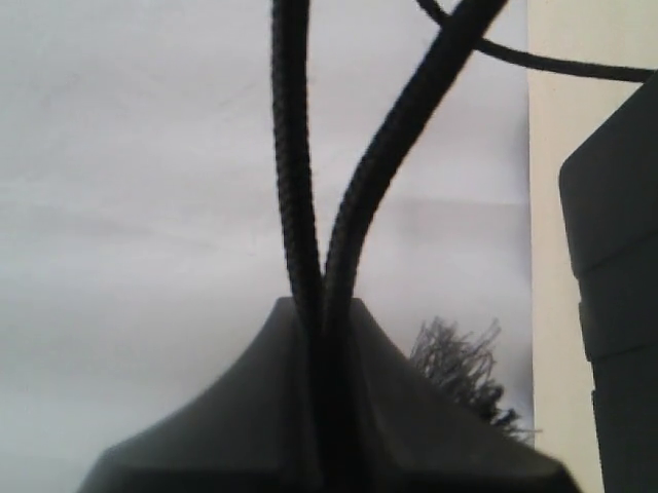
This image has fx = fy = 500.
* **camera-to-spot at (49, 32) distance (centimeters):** 48.1
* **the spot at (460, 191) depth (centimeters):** 48.4
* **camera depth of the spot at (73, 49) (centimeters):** 48.3
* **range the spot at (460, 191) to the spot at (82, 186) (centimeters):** 35.1
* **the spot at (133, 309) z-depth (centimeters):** 45.3
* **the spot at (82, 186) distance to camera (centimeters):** 46.6
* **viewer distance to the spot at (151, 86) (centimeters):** 48.8
